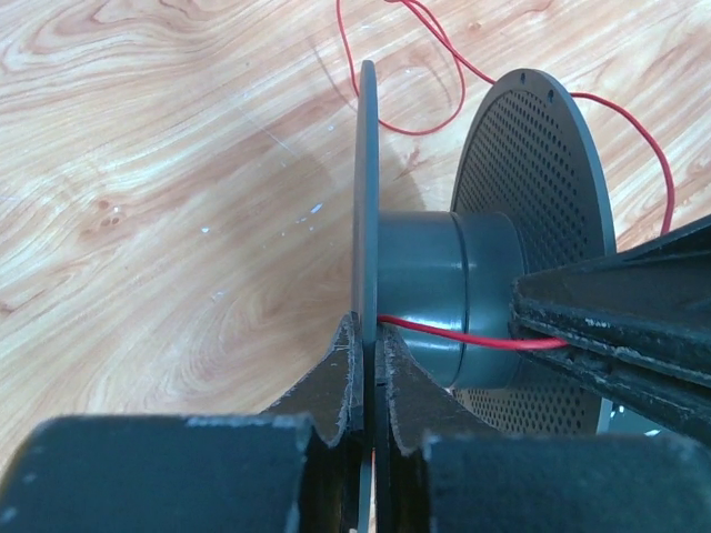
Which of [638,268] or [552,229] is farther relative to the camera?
[552,229]

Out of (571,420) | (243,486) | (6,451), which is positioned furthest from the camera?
(6,451)

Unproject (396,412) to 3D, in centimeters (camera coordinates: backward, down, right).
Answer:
(-7.8, 2.4, 0.7)

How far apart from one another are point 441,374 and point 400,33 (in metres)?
0.257

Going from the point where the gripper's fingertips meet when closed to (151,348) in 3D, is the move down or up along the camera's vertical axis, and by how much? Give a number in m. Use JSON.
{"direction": "down", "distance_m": 0.030}

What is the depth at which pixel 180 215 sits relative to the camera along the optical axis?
296 mm

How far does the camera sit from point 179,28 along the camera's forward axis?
0.977 ft

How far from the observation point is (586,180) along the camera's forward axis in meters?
0.130

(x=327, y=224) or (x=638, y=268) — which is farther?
(x=327, y=224)

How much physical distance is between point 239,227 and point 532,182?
196 millimetres

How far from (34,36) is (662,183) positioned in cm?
44.6

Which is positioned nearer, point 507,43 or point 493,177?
point 493,177

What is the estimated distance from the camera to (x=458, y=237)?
6.69 inches

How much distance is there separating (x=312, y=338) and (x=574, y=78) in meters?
0.277

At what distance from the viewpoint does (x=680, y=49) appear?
0.382m

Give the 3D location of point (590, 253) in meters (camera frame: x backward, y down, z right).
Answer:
(-0.128, -0.003, 0.064)

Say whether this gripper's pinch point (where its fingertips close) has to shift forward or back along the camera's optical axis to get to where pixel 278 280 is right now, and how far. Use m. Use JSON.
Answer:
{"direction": "forward", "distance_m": 0.158}

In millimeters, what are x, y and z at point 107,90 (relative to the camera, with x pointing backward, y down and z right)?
(-288, -104, -146)

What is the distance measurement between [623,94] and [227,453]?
42.8 centimetres

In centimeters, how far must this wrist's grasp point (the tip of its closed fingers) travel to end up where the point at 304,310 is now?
16.6

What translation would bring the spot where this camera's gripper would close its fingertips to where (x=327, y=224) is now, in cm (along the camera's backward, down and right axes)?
(-16.6, -4.6, -2.3)

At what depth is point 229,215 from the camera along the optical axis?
302 mm

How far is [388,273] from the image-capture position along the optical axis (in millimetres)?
161

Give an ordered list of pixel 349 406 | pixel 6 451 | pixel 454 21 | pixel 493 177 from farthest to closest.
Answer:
pixel 454 21 → pixel 6 451 → pixel 493 177 → pixel 349 406

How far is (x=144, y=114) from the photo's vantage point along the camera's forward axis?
293 mm

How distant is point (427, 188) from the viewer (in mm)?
331

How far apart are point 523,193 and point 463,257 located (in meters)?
0.030
